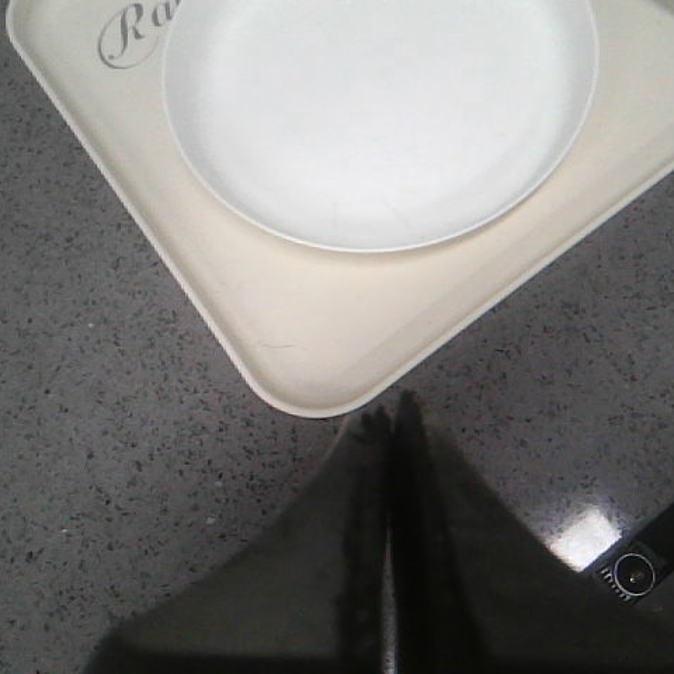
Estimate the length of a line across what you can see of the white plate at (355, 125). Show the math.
True span ~ 17.3 cm
Opposite edges: (172, 125), (580, 125)
Apparent span = 580 - 172 = 408 px
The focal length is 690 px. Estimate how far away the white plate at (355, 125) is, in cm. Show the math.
Depth = focal length * true span / apparent span = 690 * 17.3 / 408 = 29.3 cm
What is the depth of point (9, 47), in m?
0.341
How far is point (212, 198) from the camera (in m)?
0.303
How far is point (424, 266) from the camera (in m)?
0.285
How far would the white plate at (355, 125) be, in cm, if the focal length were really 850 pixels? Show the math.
Depth = focal length * true span / apparent span = 850 * 17.3 / 408 = 36.0 cm
